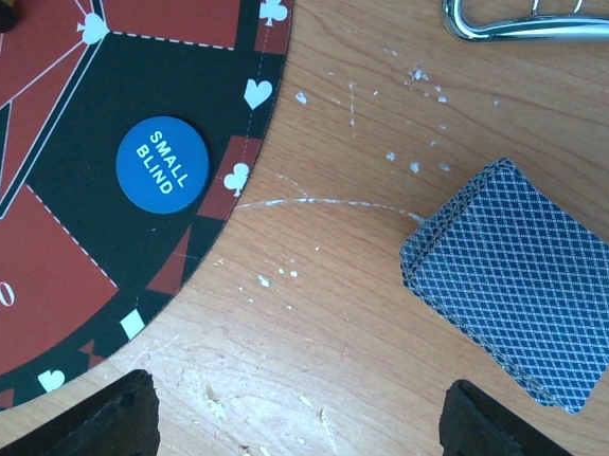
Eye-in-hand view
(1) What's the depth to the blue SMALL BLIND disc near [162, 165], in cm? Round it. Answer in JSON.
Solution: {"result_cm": 21}
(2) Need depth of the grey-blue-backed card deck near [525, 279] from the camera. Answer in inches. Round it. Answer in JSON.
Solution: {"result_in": 7}
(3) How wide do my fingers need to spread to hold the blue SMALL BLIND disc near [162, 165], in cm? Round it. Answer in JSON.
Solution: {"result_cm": 5}
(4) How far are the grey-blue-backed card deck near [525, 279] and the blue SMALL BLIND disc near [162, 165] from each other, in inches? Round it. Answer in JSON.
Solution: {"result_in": 7}
